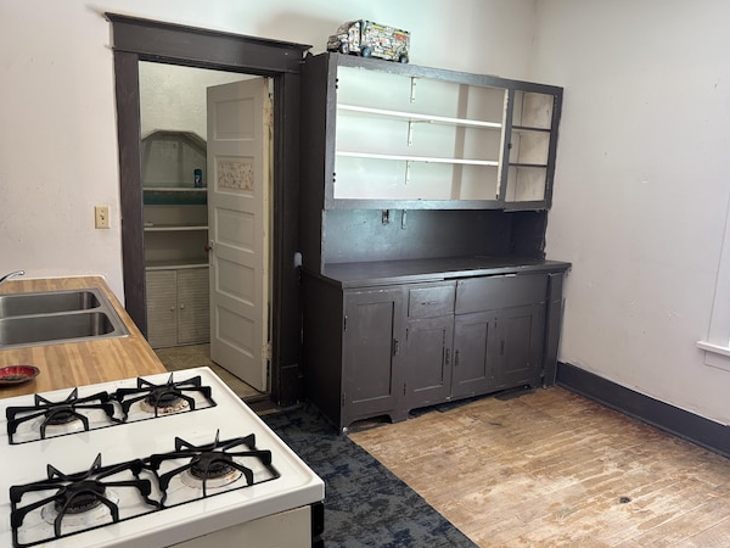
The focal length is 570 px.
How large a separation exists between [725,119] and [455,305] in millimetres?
1740

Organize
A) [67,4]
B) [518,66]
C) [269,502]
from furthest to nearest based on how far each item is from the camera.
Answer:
[518,66]
[67,4]
[269,502]

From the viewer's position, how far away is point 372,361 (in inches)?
127

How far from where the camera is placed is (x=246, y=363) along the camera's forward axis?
374 cm

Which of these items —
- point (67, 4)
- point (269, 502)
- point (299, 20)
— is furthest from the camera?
point (299, 20)

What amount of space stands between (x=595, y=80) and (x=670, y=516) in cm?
260

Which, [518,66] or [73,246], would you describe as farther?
[518,66]

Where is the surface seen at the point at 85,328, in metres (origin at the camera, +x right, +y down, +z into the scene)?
(-1.11, 0.22, 2.24)

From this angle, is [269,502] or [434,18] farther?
[434,18]

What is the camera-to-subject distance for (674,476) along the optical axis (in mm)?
2859

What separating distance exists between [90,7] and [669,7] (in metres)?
3.09

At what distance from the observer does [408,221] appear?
3814 mm

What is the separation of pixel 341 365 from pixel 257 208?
43.3 inches

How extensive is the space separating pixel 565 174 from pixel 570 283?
745 millimetres

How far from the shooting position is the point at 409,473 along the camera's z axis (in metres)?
2.80

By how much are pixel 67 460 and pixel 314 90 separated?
8.11 feet

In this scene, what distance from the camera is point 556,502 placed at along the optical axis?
102 inches

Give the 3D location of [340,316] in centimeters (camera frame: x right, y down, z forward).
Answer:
(-14, 23, 309)

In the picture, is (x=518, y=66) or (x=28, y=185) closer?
(x=28, y=185)

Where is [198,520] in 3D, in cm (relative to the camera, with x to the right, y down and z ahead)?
(-28, 42, 96)

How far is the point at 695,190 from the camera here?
3.17m

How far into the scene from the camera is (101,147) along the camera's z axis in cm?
281

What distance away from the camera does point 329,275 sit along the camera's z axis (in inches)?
124
